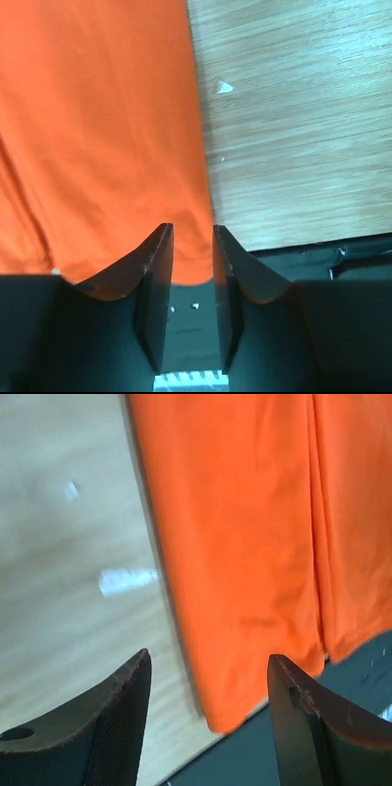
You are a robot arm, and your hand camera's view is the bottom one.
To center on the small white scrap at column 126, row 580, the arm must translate left.
